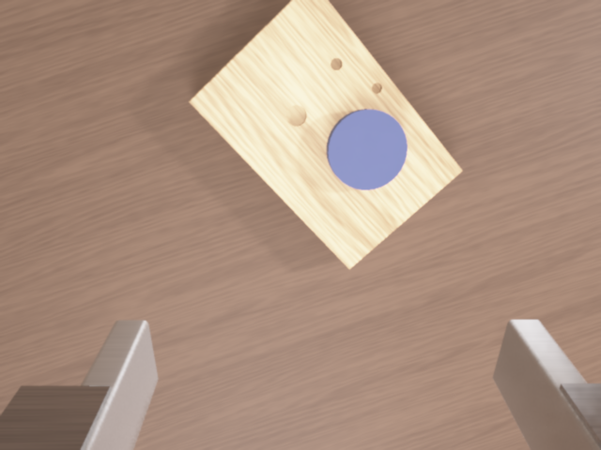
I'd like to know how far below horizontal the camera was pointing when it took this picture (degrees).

73

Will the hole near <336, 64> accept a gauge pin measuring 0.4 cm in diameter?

yes

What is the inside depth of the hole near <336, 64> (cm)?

0.5

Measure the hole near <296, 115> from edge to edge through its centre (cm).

1.1

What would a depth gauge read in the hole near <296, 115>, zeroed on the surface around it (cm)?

0.4

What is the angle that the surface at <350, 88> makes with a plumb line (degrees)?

90

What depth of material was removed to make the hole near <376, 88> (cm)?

0.3

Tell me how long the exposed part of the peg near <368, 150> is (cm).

0.7

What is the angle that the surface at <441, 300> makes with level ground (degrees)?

0

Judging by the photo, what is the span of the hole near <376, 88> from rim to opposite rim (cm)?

0.5

